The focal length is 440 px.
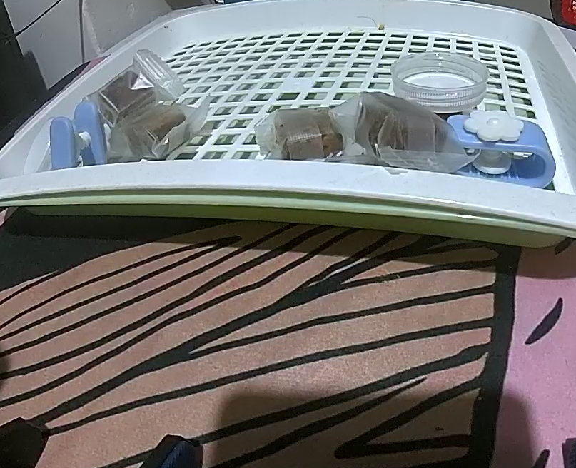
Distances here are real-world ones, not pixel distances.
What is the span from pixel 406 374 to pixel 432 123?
81 mm

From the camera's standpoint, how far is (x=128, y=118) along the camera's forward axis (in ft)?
0.65

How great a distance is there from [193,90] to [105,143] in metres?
0.09

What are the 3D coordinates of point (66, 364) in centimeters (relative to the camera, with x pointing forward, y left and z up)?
(14.3, 8.5, -4.3)

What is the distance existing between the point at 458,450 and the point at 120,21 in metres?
0.60

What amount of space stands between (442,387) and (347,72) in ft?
0.64

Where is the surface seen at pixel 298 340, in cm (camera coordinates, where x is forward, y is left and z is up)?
(13.3, -0.3, -3.3)

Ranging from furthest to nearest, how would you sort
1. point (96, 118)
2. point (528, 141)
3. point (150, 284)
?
point (96, 118) > point (150, 284) > point (528, 141)

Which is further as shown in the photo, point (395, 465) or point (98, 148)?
point (98, 148)

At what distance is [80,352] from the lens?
146 mm

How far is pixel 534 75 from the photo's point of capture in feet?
0.76

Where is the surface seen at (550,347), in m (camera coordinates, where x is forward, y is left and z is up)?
(0.113, -0.080, -0.033)

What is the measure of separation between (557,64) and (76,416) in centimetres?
28.1

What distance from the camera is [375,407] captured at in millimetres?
112

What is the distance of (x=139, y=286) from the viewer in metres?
0.16

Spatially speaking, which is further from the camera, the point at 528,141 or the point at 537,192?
the point at 528,141

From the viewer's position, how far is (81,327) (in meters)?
0.15

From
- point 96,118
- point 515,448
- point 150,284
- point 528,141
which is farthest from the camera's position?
point 96,118

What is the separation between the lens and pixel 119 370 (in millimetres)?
137

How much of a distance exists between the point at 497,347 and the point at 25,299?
0.19 meters

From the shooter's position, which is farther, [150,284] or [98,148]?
[98,148]

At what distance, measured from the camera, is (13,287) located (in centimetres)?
18.2

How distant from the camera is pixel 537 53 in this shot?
0.24 meters
